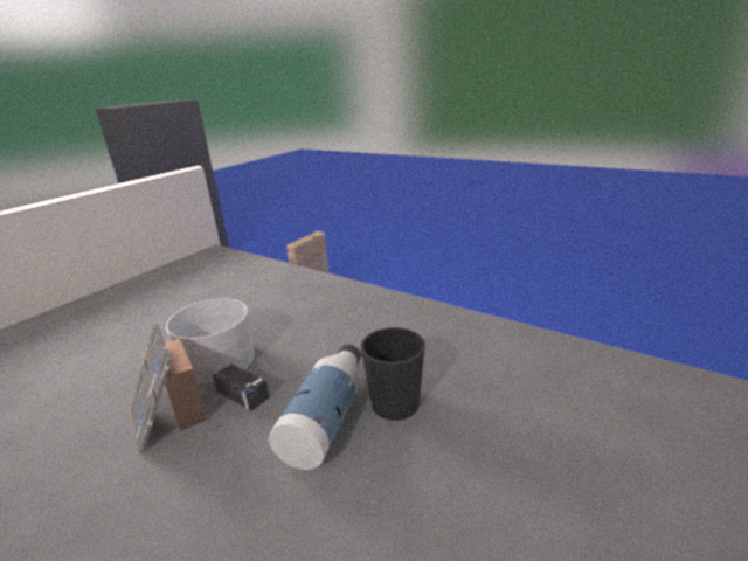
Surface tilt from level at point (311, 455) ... 90°
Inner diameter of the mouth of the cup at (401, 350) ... 7cm
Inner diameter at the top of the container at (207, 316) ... 10cm
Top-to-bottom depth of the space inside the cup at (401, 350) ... 8cm
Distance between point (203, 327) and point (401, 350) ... 31cm
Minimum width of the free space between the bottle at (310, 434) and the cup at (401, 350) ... 1cm
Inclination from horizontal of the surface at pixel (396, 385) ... 85°
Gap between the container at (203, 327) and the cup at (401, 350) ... 18cm
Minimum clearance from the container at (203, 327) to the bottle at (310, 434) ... 12cm
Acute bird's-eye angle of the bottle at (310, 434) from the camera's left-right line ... 73°
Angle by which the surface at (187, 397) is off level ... 90°
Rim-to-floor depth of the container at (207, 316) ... 7cm
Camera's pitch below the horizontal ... 26°
